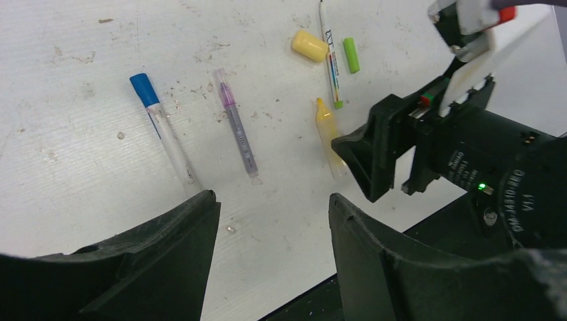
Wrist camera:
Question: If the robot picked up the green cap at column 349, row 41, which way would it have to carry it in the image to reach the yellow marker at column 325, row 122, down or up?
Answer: down

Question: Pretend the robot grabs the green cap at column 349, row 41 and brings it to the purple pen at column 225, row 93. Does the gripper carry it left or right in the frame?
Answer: left

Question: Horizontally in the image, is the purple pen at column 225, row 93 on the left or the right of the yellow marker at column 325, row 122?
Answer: left

